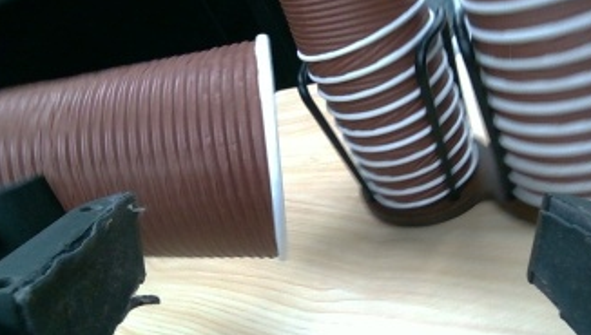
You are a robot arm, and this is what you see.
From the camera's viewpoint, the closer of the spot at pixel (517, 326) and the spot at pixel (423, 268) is the spot at pixel (517, 326).
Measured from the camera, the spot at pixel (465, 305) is 22.8cm away.
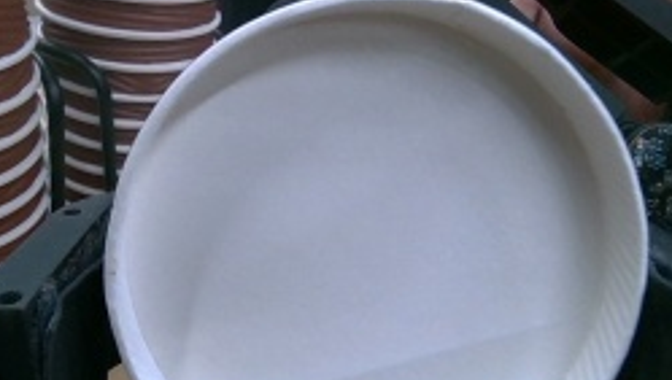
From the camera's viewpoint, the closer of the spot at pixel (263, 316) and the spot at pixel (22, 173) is the spot at pixel (263, 316).
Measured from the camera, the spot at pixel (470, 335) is 8.4cm away.
